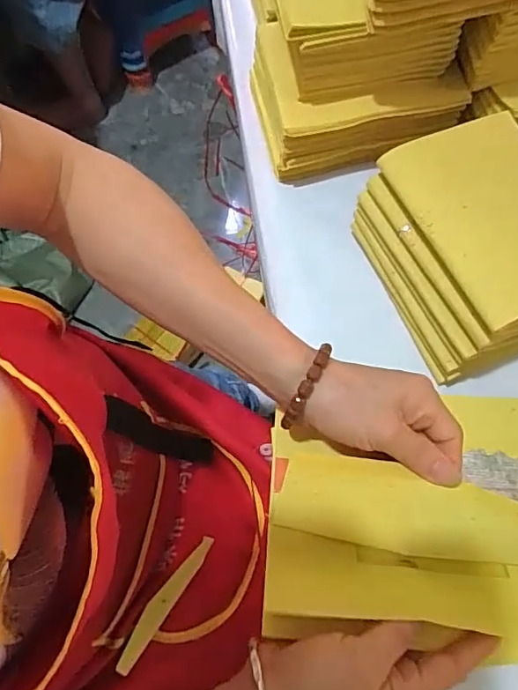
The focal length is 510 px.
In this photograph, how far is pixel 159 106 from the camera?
1685mm

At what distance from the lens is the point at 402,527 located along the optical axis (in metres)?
0.308

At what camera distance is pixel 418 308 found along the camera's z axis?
394 millimetres

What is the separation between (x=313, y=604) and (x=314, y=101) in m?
0.375

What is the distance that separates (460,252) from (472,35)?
0.528 feet

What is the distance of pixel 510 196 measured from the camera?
0.365 m

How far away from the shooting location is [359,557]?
0.314 metres

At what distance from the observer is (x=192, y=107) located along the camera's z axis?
5.470 ft

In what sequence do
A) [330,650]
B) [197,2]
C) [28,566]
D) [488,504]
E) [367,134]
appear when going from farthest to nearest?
[197,2], [367,134], [488,504], [330,650], [28,566]

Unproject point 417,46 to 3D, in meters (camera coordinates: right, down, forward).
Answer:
(0.119, -0.223, 0.380)

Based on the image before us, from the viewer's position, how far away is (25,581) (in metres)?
0.229

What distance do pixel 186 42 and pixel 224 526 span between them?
5.632 ft

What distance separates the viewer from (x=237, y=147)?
5.297 feet

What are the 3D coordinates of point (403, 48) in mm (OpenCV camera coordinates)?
(109, -220, 380)

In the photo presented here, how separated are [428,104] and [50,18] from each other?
1.203m

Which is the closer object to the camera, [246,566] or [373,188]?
[373,188]

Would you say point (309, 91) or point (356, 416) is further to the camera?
point (309, 91)

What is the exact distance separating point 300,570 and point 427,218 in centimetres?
24.9

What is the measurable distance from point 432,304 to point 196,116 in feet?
4.960

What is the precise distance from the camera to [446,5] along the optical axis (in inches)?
13.26

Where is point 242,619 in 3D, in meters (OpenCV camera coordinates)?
(-0.013, 0.236, 0.431)

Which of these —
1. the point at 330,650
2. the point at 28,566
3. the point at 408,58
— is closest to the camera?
the point at 28,566
